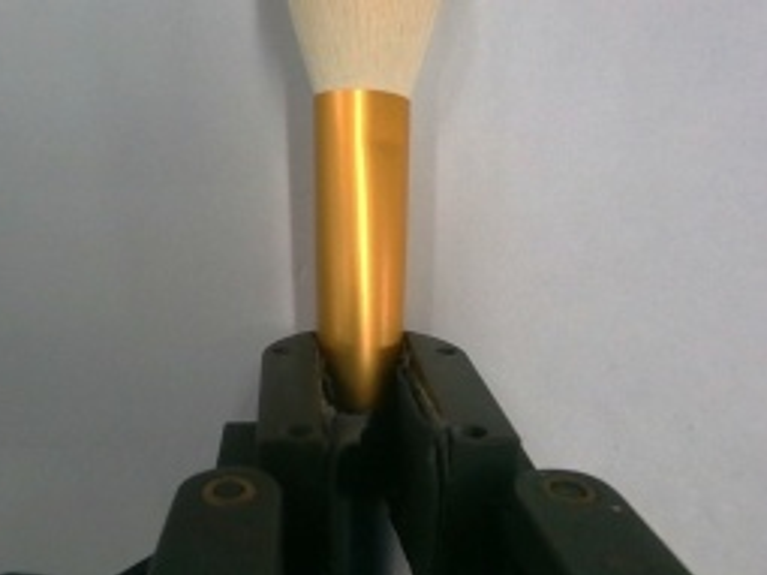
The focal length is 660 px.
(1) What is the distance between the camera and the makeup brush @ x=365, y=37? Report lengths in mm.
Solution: 83 millimeters or so.
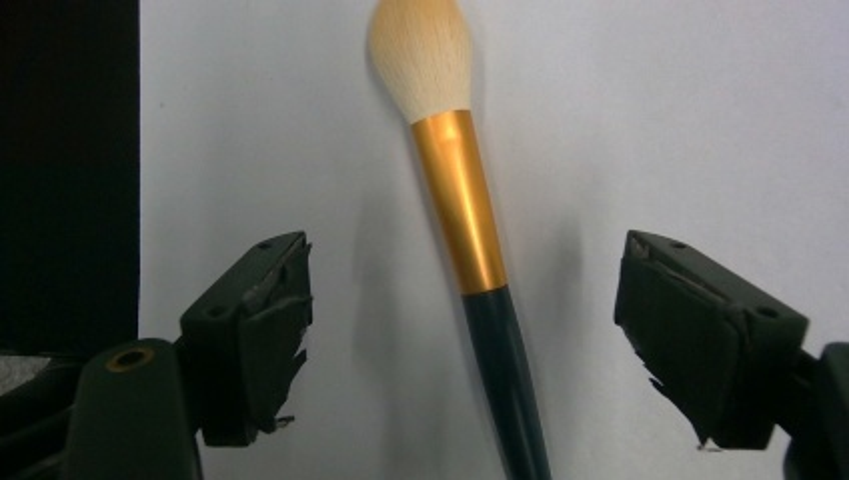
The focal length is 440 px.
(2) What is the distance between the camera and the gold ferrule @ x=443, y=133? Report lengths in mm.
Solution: 113 millimeters or so.
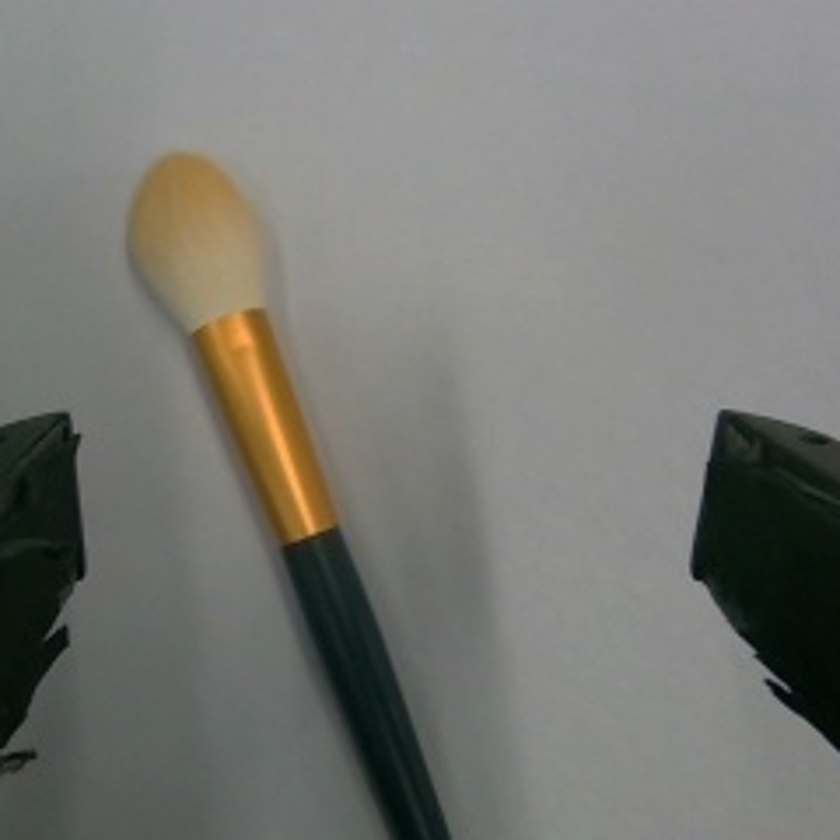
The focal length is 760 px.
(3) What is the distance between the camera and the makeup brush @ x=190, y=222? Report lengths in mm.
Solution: 157 millimeters or so.
